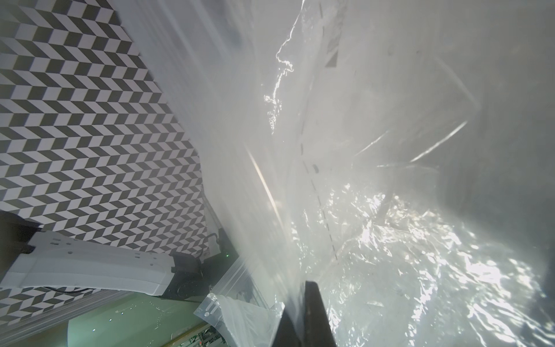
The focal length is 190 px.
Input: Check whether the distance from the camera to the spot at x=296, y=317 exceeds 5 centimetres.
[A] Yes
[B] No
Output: [A]
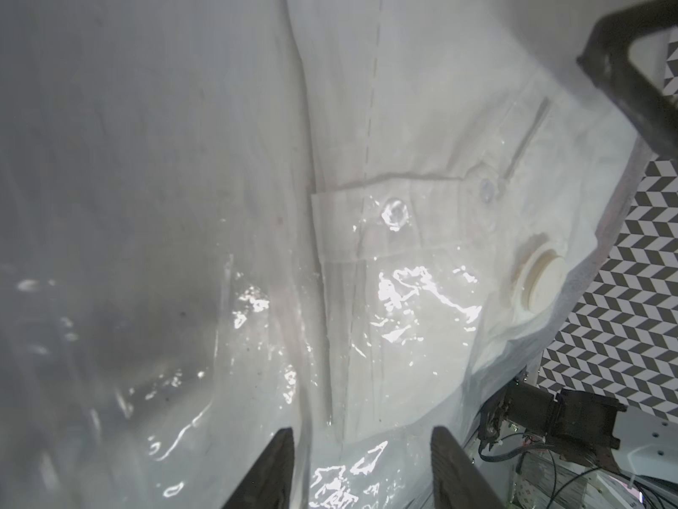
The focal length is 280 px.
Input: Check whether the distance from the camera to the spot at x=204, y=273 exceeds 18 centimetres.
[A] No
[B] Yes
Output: [A]
